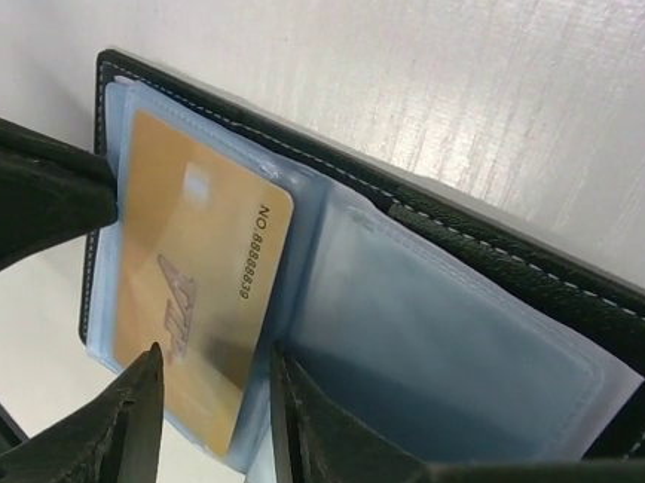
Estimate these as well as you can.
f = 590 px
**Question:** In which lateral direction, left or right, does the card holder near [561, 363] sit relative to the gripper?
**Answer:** right

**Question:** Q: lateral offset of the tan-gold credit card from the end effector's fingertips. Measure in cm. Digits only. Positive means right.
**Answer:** -0.3

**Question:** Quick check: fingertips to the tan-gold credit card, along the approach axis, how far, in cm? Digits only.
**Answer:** 2.5

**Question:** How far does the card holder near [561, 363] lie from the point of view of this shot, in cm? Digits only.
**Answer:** 9.7

